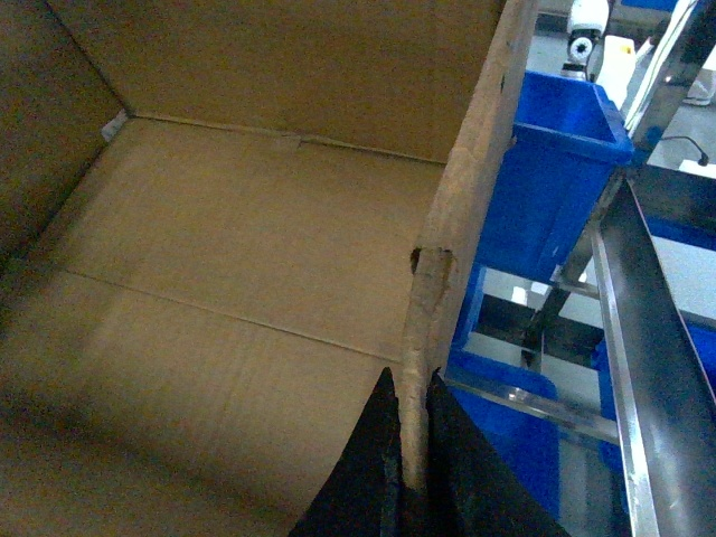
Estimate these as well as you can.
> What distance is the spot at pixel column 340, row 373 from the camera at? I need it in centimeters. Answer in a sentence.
The z-distance from the camera to the spot at pixel column 340, row 373 is 26.3 centimeters.
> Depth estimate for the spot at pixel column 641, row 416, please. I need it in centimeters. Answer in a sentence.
The camera sees the spot at pixel column 641, row 416 at a depth of 41.6 centimeters.
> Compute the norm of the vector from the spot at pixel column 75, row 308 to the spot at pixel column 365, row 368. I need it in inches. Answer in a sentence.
The direct distance between the spot at pixel column 75, row 308 and the spot at pixel column 365, row 368 works out to 7.8 inches.
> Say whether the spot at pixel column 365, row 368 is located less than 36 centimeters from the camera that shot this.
yes
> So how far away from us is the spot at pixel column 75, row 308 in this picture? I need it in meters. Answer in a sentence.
The camera is separated from the spot at pixel column 75, row 308 by 0.298 meters.
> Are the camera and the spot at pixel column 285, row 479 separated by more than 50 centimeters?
no
